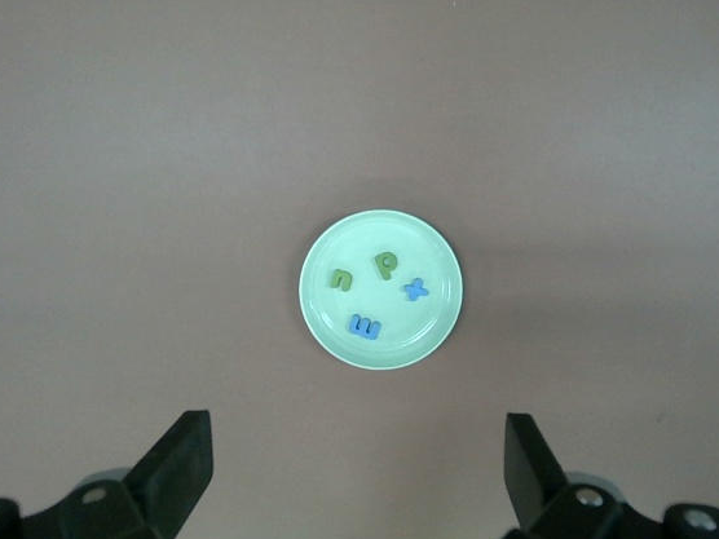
[request] Tell me the distance from the viewpoint to the green plate at (380,282). Give it in millimeters. Answer in JSON.
[reply] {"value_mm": 634}
[request] Grasp planning: width of the green plate at (380,282)? Give it in millimeters. Answer in JSON.
[reply] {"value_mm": 200}
